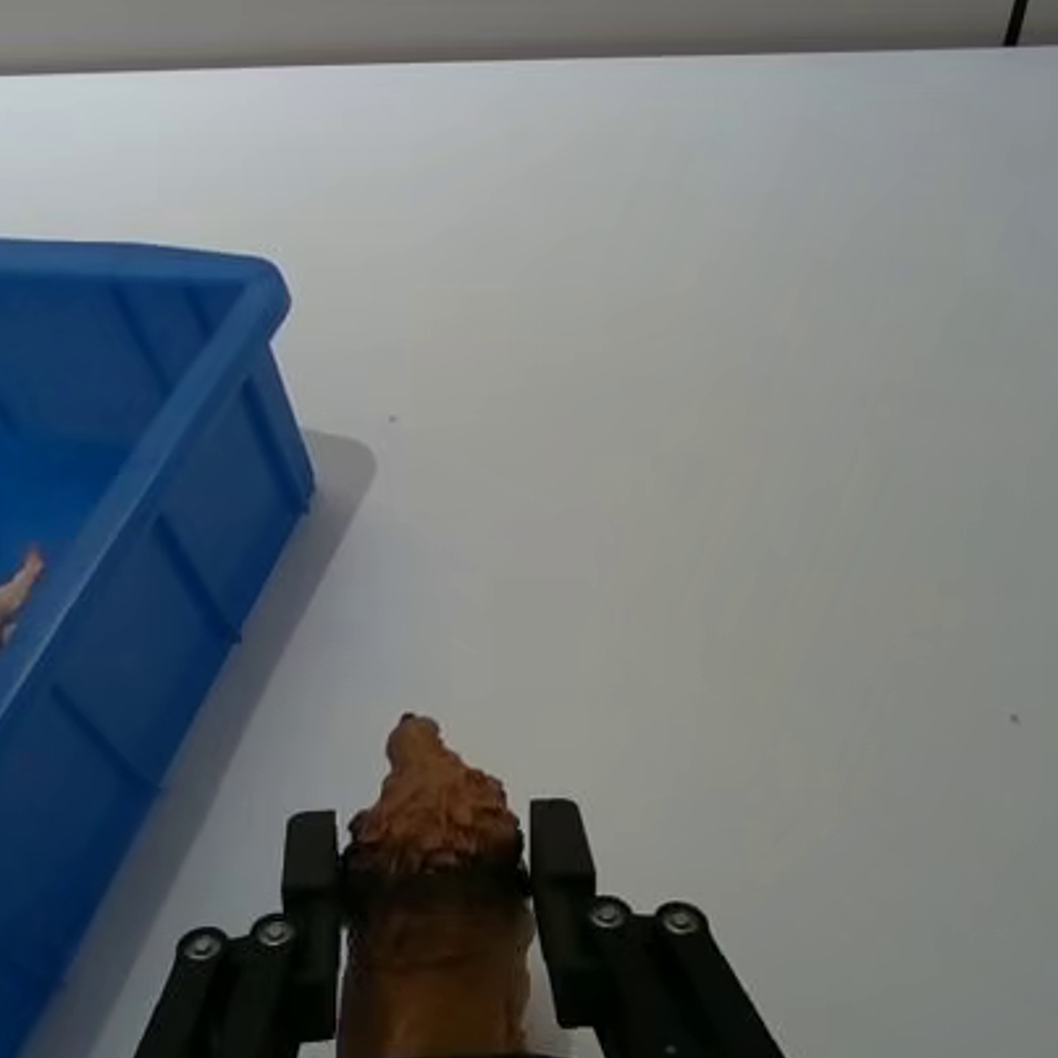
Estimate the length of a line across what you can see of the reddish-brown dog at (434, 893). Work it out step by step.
Real span ≈ 2.7 cm
Opposite edges: (351, 890), (527, 897)
Span in pixels = sqrt((527 - 351)^2 + (897 - 890)^2) = 176 px
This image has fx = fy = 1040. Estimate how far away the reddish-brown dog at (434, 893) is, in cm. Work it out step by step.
Depth = focal length * real span / span in pixels = 1040 * 2.7 / 176 = 16.0 cm
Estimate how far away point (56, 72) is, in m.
0.54
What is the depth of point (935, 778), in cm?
22.0
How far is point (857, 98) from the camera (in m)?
0.37
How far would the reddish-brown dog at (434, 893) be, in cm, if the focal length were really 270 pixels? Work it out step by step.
Depth = focal length * real span / span in pixels = 270 * 2.7 / 176 = 4.1 cm
